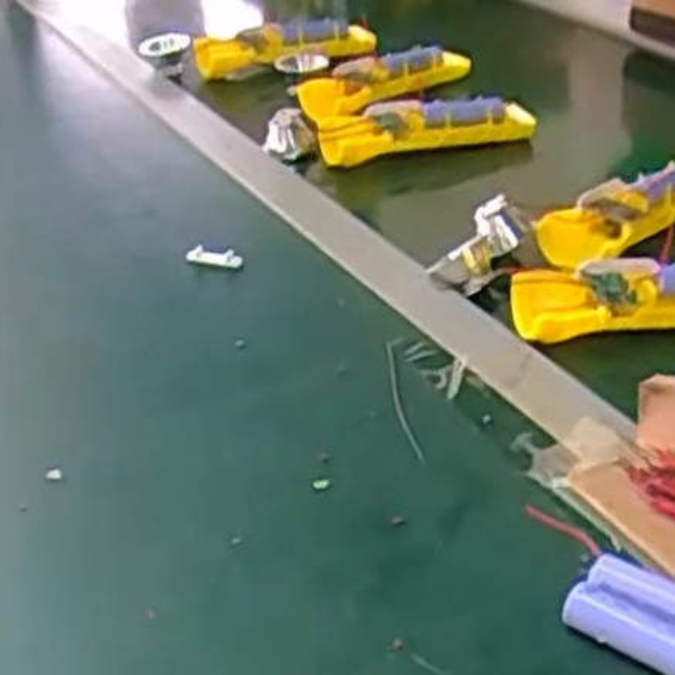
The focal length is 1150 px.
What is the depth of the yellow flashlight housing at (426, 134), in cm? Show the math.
Opposite edges: (317, 144), (528, 111)
Physical span ≈ 16.0 cm
Apparent span = √((528 - 317)² + (144 - 111)²) = 214 px
Depth = focal length · physical span / apparent span = 1150 · 16.0 / 214 = 86.0 cm
